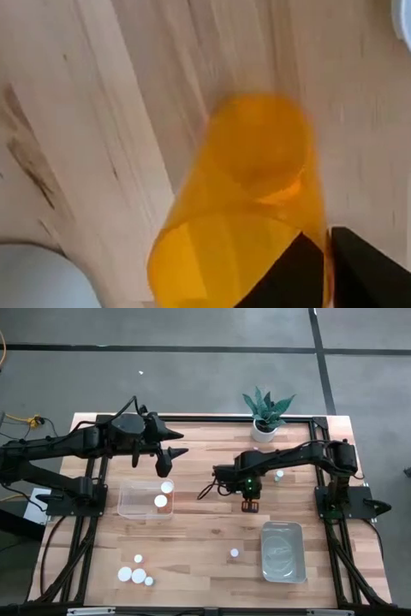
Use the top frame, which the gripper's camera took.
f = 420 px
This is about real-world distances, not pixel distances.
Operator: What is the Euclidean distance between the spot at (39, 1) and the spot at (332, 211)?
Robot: Around 120 millimetres, point to point.
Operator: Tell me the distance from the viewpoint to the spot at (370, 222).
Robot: It's roughly 154 millimetres from the lens.
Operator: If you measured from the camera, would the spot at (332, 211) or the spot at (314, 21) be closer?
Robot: The spot at (314, 21).
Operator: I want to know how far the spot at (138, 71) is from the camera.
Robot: It's about 145 millimetres away.
